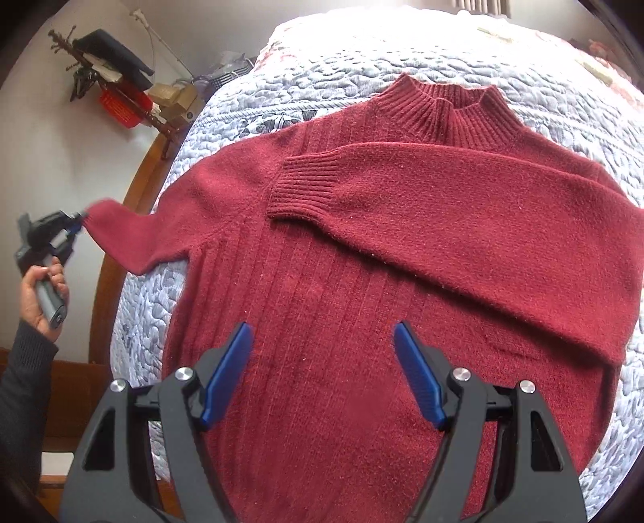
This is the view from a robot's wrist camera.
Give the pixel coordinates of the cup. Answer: I can't see the cup here.
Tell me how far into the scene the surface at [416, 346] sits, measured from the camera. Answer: The distance from the camera to the surface at [416, 346] is 3.6 in.
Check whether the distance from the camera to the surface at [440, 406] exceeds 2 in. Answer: Yes
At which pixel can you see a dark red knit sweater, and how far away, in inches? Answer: [362, 274], 8.1 in
